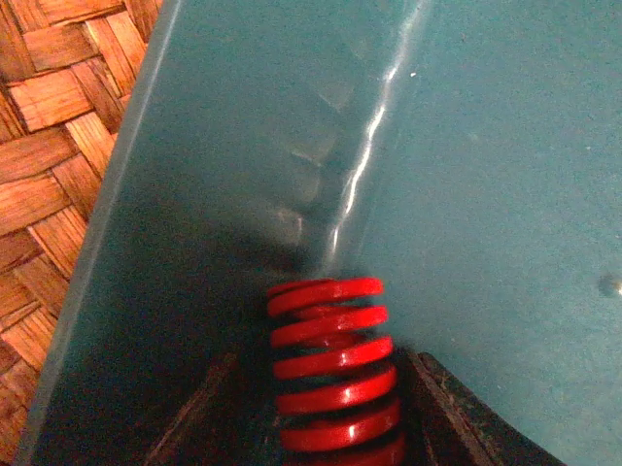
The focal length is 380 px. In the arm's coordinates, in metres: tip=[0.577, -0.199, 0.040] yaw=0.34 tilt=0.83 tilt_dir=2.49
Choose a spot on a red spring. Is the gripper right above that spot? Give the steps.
Red spring: at (351, 358)
Spot straight below the gripper: (320, 370)
Error right in the picture ≈ 0.017 m
Error up in the picture ≈ 0.004 m
Picture right, in the arm's axes = (cos(yaw), sin(yaw)) = (cos(0.34), sin(0.34)) = (0.943, 0.333)
Picture up, in the arm's axes = (-sin(yaw), cos(yaw)) = (-0.333, 0.943)
Move = error right * picture right + error up * picture up = 0.017 * (0.943, 0.333) + 0.004 * (-0.333, 0.943) = (0.015, 0.009) m
New position = tip + move = (0.577, -0.199) + (0.015, 0.009) = (0.592, -0.190) m
Length of the move = sqrt(0.015^2 + 0.009^2) = 0.017 m
Lined up (within 0.02 m)? 0.017 < 0.02, so yes
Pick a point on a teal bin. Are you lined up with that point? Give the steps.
Teal bin: at (426, 146)
Spot straight below the gripper: (320, 370)
Error right in the picture ≈ 0.029 m
Error up in the picture ≈ 0.055 m
Picture right, in the arm's axes = (cos(yaw), sin(yaw)) = (cos(0.34), sin(0.34)) = (0.943, 0.333)
Picture up, in the arm's axes = (-sin(yaw), cos(yaw)) = (-0.333, 0.943)
Move = error right * picture right + error up * picture up = 0.029 * (0.943, 0.333) + 0.055 * (-0.333, 0.943) = (0.009, 0.062) m
New position = tip + move = (0.577, -0.199) + (0.009, 0.062) = (0.586, -0.137) m
Length of the move = sqrt(0.009^2 + 0.062^2) = 0.063 m
Lined up (within 0.02 m)? 0.063 >= 0.02, so no
